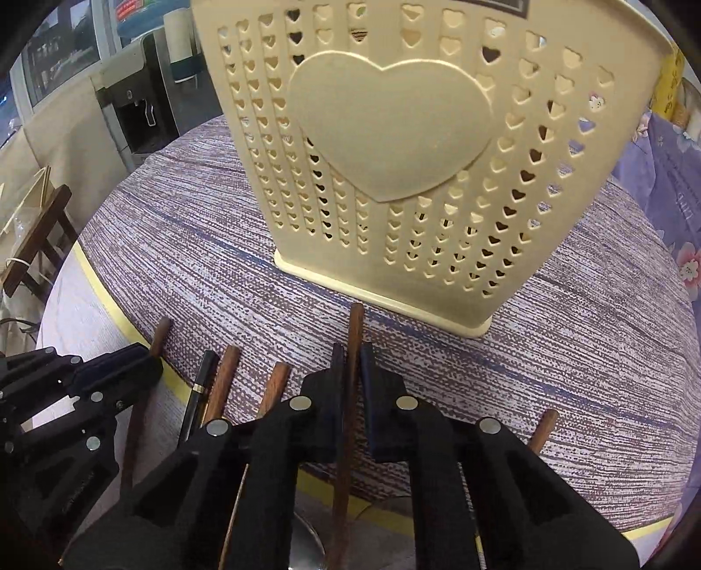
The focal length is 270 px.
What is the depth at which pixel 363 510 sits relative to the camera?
87mm

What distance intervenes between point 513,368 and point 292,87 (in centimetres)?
15.8

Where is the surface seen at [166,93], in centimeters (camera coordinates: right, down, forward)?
(-52.3, -53.7, 48.0)

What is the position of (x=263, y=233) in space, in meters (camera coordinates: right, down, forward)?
(-0.060, -0.034, 0.176)

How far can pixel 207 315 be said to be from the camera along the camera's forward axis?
14.3 centimetres

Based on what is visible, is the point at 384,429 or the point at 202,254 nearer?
the point at 384,429

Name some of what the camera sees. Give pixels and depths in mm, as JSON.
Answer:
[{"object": "cream perforated utensil holder", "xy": [394, 153], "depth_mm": 69}, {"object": "long brown chopstick", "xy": [356, 319], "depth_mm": 134}]

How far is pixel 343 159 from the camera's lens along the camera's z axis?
0.257ft

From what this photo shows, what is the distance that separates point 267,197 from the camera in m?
0.11

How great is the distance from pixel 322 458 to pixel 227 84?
0.12 metres

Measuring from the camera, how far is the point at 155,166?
255 mm

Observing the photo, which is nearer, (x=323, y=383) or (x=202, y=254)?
(x=323, y=383)

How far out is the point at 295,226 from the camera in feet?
0.42

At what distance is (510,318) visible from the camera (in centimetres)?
13.8

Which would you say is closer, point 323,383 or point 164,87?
point 323,383

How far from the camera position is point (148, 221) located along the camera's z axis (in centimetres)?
19.6

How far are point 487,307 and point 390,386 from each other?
59mm

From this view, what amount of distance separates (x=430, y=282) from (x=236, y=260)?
122 mm
